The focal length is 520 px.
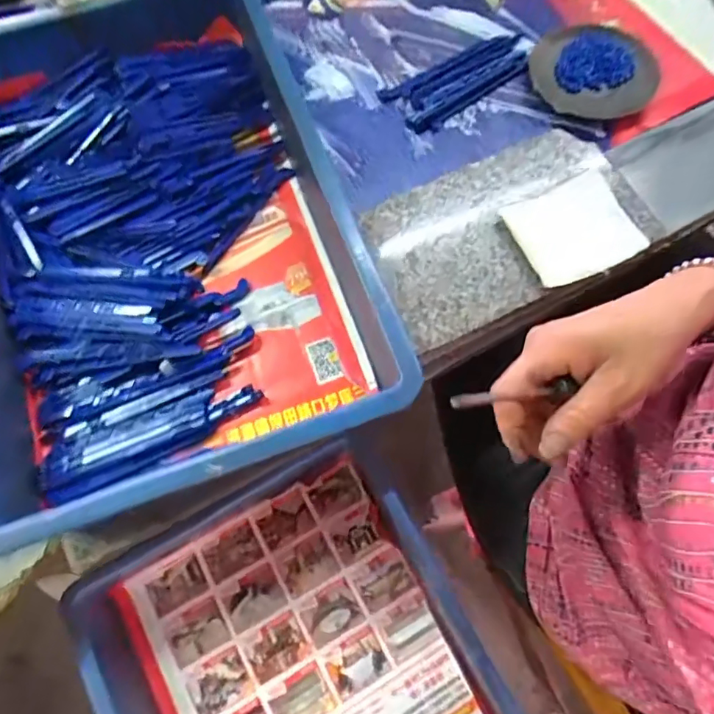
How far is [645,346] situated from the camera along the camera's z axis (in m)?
0.282

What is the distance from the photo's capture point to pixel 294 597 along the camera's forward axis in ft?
1.663

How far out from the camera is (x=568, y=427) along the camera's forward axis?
0.292 m

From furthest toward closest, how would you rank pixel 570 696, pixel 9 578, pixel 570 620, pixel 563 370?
1. pixel 570 696
2. pixel 570 620
3. pixel 9 578
4. pixel 563 370

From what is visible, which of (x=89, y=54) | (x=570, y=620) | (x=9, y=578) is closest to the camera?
(x=9, y=578)

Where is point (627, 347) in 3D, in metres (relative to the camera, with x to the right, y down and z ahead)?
(0.145, -0.005, 0.284)

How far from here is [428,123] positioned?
1.594 feet

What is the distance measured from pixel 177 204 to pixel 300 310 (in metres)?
0.141

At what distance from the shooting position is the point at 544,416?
314 mm

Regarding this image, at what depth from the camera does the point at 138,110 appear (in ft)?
1.496

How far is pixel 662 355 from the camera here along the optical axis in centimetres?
28.2

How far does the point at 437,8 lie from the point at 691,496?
53.9 centimetres

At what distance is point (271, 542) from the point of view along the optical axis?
52.0 cm

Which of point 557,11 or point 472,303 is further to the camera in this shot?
point 557,11

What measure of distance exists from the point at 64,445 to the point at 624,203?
475 millimetres

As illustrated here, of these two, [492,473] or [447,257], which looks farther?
[492,473]

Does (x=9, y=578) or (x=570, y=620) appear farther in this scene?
(x=570, y=620)

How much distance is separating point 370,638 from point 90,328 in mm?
376

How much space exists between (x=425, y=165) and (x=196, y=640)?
0.490 m

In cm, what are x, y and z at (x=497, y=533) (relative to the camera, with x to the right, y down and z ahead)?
(14.7, 18.4, 55.1)

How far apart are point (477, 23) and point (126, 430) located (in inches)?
20.34

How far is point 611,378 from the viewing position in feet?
0.947

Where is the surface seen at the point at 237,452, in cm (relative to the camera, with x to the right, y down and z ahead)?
(-7.3, 5.8, 31.5)
